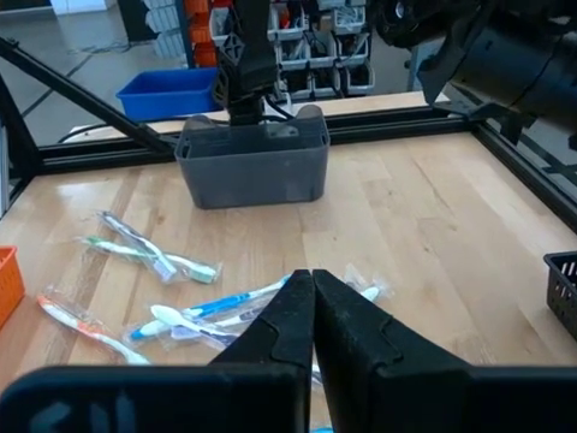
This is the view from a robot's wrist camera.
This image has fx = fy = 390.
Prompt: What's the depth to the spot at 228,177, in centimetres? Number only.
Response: 48.2

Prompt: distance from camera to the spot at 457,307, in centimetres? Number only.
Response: 37.1

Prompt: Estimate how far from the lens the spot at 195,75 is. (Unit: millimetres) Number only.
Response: 2304

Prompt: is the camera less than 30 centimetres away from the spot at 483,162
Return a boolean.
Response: False

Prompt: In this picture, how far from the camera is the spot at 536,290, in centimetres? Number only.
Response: 38.1

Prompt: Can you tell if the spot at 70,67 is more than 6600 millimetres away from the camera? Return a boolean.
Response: False

